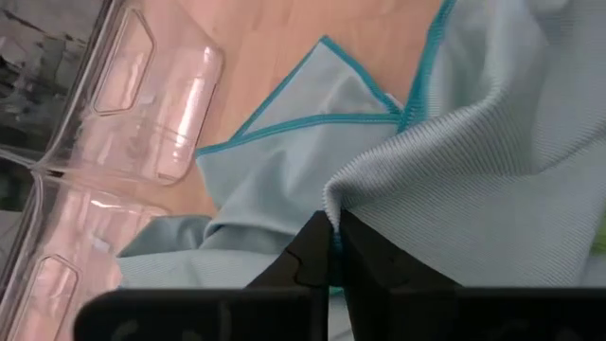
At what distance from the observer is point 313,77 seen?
236 mm

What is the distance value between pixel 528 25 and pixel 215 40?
10.69 inches

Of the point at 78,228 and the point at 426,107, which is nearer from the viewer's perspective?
the point at 426,107

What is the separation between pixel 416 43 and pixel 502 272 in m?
0.153

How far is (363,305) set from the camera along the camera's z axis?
0.075 meters

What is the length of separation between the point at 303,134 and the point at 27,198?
1.276 ft

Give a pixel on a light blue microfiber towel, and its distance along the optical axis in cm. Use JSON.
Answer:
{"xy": [473, 180], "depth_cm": 12.1}

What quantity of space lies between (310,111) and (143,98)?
22.6cm

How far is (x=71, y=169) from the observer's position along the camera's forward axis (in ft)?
1.261

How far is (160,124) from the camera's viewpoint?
31.8 cm

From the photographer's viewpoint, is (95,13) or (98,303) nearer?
(98,303)

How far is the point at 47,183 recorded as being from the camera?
0.384 meters

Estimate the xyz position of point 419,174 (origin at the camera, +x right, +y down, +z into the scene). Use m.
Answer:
(0.043, 0.000, 0.116)

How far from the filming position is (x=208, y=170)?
23.7 cm

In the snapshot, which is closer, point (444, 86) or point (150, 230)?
point (444, 86)

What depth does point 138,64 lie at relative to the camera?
1.215 feet

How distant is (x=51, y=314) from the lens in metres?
0.326

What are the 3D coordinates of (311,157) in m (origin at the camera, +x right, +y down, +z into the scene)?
(0.004, -0.010, 0.199)
